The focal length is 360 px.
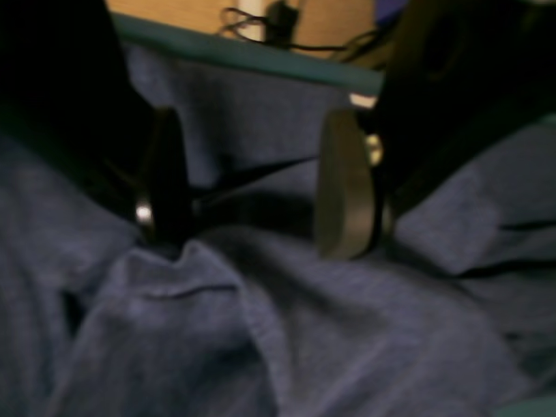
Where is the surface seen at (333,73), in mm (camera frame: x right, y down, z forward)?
(29, -71, 193)

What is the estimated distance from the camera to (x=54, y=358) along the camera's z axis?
0.430 ft

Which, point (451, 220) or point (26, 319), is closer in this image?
point (26, 319)

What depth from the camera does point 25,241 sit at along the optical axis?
11.3 cm

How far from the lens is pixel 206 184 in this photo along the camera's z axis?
0.14m

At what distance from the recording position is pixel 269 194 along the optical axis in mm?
147

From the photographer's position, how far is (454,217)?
196mm

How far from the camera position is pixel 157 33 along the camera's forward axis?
149 mm

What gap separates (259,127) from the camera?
0.15 meters

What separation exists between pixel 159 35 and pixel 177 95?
0.135 feet

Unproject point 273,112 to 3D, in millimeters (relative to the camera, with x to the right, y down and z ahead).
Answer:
(-2, -40, 151)

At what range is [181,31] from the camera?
0.15 m

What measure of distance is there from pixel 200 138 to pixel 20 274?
0.256 ft

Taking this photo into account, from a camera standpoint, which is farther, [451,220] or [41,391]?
[451,220]

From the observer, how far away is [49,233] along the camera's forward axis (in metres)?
0.11

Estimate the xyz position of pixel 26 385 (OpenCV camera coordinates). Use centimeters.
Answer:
(-9.0, 6.4, 12.9)

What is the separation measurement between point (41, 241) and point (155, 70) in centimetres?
6.7

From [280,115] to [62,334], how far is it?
4.62 inches

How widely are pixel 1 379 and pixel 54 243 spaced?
59mm

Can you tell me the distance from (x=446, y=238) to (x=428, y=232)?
10 mm
